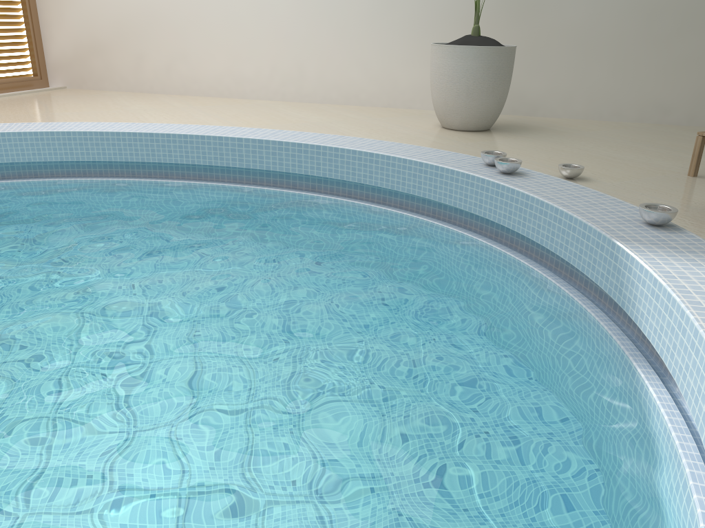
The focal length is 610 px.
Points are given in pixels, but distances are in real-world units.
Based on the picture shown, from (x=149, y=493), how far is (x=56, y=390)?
593 mm

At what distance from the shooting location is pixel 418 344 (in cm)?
217

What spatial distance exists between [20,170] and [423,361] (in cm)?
342

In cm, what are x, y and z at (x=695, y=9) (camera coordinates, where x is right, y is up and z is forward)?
(284, 211, 506)

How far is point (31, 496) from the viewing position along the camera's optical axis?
4.75 ft

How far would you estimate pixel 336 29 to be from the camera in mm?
5907

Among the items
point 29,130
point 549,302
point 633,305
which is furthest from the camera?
point 29,130

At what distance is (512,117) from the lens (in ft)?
18.5

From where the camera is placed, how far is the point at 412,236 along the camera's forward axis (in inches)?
128

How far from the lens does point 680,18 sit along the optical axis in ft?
16.8

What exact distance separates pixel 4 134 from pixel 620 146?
421cm

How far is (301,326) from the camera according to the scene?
89.6 inches

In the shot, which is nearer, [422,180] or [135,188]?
[422,180]

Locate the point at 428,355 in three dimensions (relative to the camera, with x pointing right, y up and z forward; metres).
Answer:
(0.26, -0.31, 2.10)

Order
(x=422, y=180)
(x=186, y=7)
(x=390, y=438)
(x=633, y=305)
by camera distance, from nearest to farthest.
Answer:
(x=390, y=438) → (x=633, y=305) → (x=422, y=180) → (x=186, y=7)

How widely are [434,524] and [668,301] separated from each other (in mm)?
998

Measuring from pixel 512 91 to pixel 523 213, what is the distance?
319 cm

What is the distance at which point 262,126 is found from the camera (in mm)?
4865

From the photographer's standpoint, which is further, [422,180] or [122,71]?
[122,71]

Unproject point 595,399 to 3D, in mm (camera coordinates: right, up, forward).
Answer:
(748, -416, 1876)

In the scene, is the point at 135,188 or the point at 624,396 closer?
the point at 624,396

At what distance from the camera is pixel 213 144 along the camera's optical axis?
404 centimetres

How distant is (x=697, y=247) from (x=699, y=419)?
872mm
